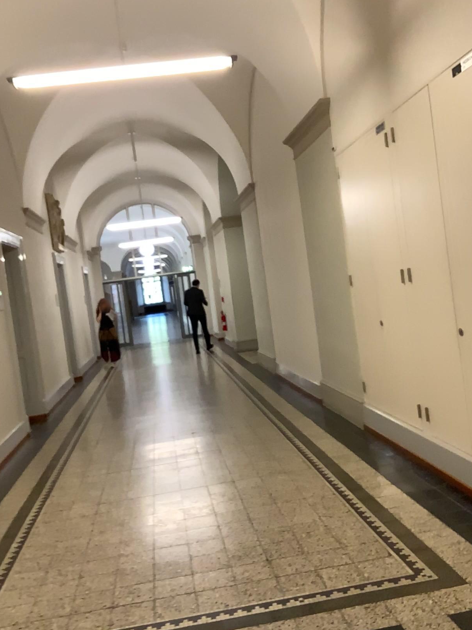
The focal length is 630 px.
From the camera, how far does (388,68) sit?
4257 mm

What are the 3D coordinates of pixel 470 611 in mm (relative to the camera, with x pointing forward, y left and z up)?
(2625, -965, -1220)

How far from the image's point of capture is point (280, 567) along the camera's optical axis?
321 cm

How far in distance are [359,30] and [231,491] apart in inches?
136

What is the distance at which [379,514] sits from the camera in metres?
3.72

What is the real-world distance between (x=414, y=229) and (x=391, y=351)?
112cm

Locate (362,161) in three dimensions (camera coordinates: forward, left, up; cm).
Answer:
(499, -100, 121)

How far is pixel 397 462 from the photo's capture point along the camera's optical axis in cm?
463

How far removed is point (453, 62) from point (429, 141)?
524 millimetres

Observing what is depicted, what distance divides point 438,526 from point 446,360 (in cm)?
102

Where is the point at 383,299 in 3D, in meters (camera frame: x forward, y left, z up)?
(4.96, -1.15, 0.13)

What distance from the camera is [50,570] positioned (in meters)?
3.50

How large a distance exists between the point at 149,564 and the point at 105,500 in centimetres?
126

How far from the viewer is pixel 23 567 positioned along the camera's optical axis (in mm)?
3587

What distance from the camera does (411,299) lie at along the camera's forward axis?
14.5 feet

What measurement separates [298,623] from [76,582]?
50.3 inches

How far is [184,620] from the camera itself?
2.82 m

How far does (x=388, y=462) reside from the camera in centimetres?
465
